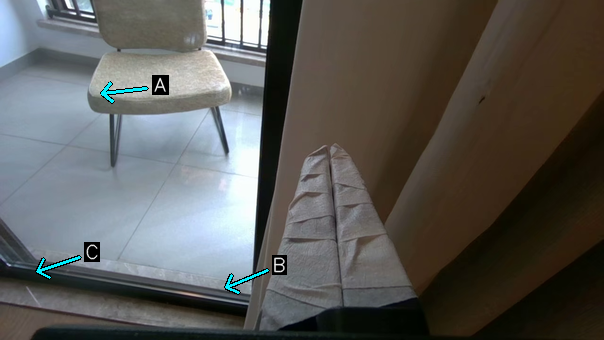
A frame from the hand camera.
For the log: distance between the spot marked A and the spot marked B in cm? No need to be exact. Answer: approximately 97 cm
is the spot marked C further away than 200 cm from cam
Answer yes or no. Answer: no
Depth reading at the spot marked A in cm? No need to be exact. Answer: approximately 128 cm
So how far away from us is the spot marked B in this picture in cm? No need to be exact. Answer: approximately 119 cm
